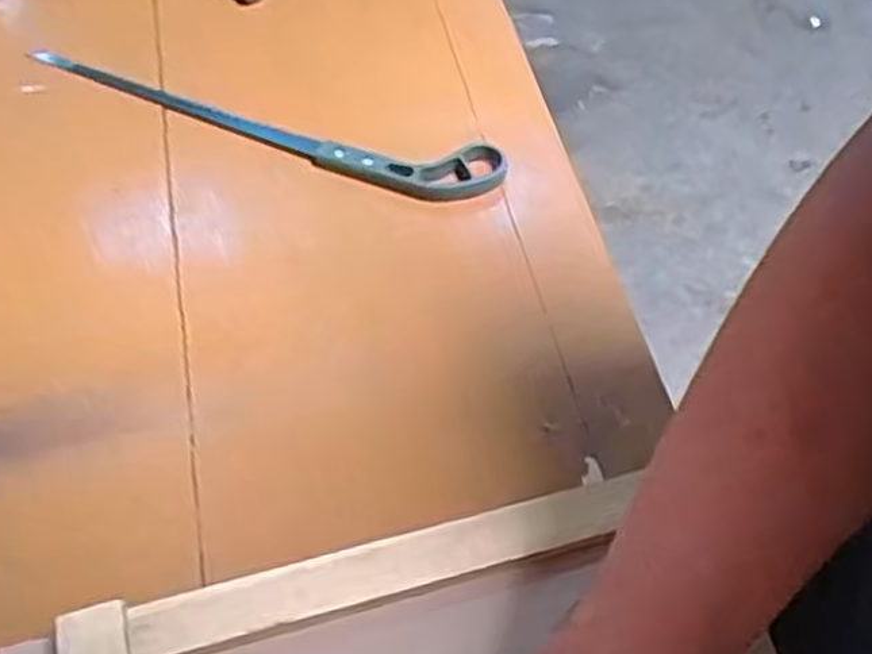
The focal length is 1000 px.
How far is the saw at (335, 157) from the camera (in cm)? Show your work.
Opposite edges: (38, 63), (507, 163)
Real size ≈ 30.5 cm
Apparent size = √((507 - 38)² + (163 - 63)²) = 480 px
Depth = focal length × real size / apparent size = 1000 × 30.5 / 480 = 63.5 cm
